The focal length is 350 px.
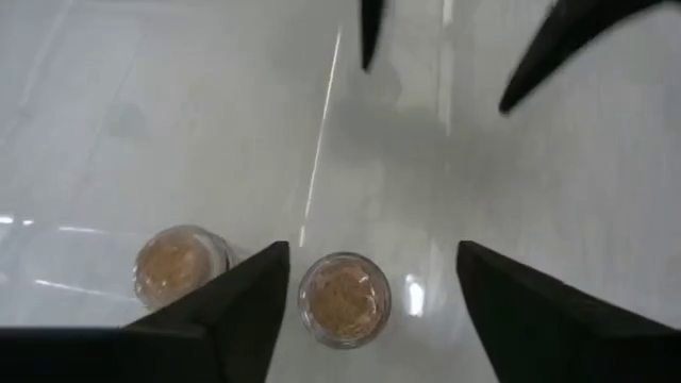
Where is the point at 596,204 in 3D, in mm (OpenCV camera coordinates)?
(146, 5, 197)

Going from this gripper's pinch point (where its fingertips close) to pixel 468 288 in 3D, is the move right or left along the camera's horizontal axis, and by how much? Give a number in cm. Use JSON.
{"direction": "right", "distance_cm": 2.5}

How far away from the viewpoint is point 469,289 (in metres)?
0.10

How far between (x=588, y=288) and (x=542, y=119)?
0.339 feet

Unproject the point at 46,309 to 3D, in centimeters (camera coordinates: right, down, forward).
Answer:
(-15.9, 6.1, 18.3)

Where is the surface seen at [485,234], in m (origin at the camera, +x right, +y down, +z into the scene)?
(0.080, 0.022, 0.193)

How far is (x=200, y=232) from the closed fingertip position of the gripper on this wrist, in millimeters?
84

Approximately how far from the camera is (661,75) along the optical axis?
8.92 inches

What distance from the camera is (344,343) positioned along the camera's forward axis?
0.12 m

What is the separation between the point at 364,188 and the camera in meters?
0.20

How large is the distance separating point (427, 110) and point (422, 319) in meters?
0.13

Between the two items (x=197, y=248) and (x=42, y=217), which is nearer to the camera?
(x=197, y=248)

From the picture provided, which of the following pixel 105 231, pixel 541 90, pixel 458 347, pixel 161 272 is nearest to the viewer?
pixel 161 272

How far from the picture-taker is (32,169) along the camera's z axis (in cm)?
20.8

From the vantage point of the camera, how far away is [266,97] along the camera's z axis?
223 millimetres

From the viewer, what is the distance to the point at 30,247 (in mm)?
193

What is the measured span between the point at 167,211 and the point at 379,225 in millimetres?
123

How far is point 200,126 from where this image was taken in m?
0.22

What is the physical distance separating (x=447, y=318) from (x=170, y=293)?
13.2cm

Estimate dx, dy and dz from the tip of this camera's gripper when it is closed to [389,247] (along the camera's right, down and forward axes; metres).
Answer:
(0.016, 0.010, 0.081)

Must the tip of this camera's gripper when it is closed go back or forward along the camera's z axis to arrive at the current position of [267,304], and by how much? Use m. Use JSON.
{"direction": "back", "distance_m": 0.026}

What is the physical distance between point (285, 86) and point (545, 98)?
16.8 cm

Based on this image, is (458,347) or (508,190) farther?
(508,190)

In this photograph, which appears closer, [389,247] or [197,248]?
[197,248]

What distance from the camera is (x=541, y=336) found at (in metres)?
0.07

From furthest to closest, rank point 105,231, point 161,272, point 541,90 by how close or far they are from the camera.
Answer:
point 541,90 > point 105,231 > point 161,272

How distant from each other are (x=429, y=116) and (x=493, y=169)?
51 mm
